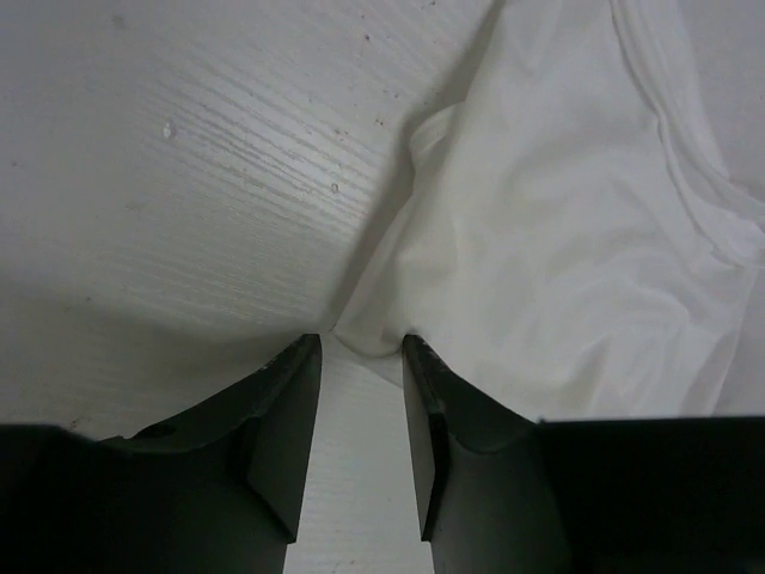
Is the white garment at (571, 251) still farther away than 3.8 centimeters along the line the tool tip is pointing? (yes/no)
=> Yes
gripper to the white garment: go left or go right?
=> Right
